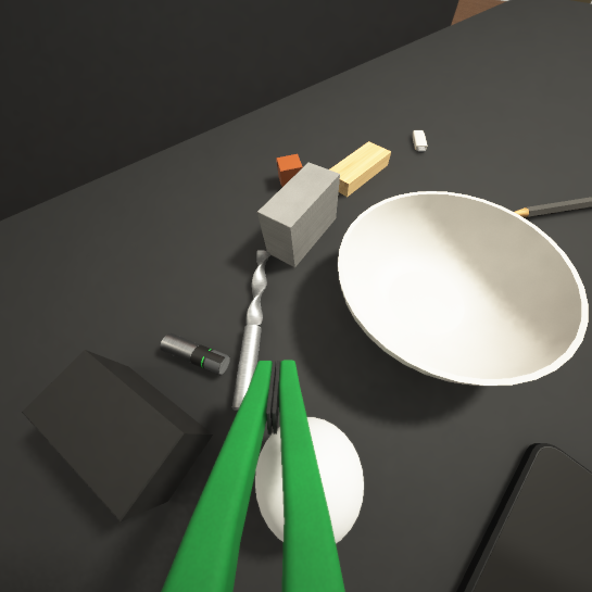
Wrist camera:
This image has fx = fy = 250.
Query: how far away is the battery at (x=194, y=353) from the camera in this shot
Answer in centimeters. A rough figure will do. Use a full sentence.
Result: The battery at (x=194, y=353) appears at a camera distance of 18 cm.
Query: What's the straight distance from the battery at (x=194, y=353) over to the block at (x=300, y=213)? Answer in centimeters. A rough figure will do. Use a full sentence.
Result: The distance separating the battery at (x=194, y=353) and the block at (x=300, y=213) is roughly 13 cm.
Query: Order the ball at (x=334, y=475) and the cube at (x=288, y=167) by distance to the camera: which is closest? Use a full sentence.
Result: Between the cube at (x=288, y=167) and the ball at (x=334, y=475), the nearer to the camera turns out to be the ball.
